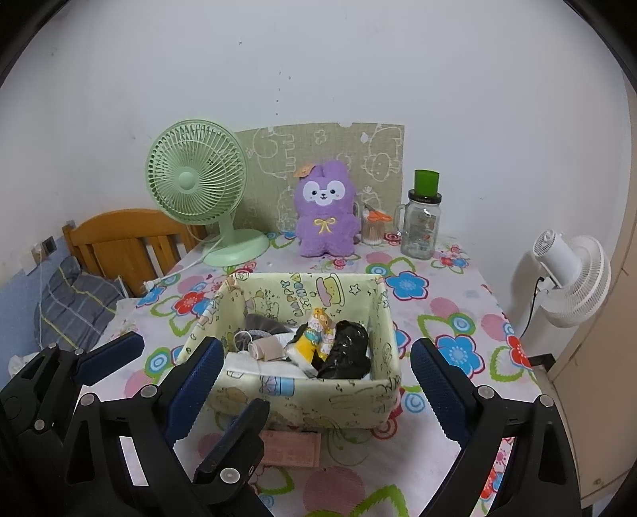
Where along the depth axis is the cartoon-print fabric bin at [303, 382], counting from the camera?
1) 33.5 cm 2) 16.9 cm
2
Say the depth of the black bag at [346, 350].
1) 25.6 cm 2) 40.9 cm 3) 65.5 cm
1
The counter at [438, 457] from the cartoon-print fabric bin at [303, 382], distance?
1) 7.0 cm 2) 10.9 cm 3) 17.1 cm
3
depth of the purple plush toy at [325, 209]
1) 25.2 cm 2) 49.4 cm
2
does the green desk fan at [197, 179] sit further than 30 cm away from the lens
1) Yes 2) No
1
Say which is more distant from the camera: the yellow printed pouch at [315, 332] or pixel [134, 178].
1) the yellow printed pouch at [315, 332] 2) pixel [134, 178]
2
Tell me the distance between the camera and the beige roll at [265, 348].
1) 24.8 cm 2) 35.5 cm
1
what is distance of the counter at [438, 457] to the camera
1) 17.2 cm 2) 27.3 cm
1
